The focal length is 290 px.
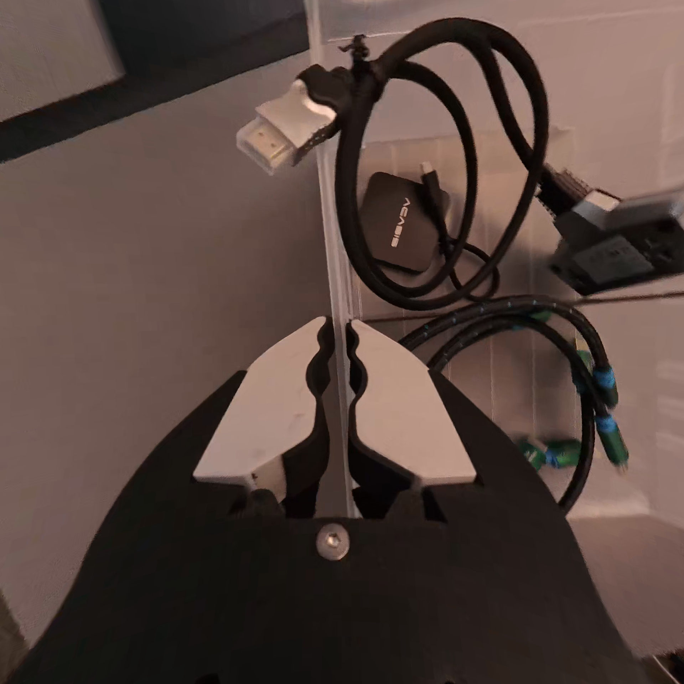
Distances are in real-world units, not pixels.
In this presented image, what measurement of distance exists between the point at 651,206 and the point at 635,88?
0.547 feet

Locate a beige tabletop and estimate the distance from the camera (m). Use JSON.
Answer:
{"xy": [148, 296], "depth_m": 0.230}

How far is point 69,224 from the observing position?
224mm

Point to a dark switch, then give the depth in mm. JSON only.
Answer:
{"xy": [614, 255], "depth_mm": 158}

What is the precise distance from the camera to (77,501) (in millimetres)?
248

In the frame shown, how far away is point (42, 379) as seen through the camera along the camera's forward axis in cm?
23.6

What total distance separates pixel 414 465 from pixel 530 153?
0.197 metres

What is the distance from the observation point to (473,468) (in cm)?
6.6

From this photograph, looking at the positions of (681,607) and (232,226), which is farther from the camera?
(681,607)

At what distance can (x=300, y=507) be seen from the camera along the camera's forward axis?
23.9 cm

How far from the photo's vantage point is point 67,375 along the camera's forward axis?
23.6 cm

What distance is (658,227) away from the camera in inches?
5.30

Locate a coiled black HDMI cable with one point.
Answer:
(348, 207)

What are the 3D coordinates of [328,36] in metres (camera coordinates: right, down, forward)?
(-0.010, -0.221, 0.208)

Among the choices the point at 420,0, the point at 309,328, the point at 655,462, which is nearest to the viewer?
the point at 309,328

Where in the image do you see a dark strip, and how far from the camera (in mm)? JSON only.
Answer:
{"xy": [185, 48], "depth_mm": 211}

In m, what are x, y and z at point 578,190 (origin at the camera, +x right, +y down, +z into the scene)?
(0.131, -0.084, 0.159)

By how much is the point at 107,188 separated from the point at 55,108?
6.6 centimetres

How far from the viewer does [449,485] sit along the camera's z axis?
62mm

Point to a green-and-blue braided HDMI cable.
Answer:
[589, 370]

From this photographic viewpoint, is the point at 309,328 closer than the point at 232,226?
Yes

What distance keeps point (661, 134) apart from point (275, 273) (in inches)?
12.29
